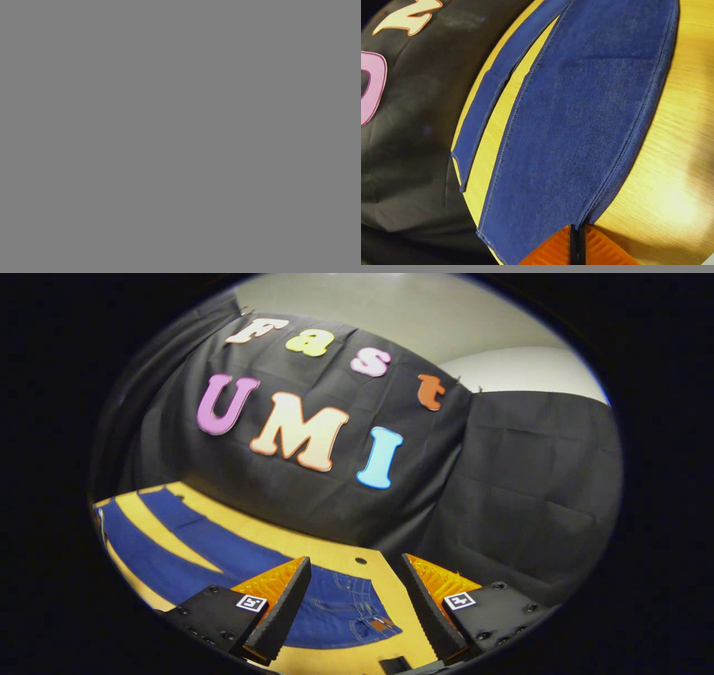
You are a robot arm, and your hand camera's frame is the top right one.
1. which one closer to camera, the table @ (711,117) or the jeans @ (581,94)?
the table
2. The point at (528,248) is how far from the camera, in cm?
17.3 cm
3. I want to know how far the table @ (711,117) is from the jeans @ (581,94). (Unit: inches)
4.5 in
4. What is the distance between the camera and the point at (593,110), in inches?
5.9 in
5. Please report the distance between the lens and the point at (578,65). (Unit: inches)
7.1 in
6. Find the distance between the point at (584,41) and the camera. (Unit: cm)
18.7 cm
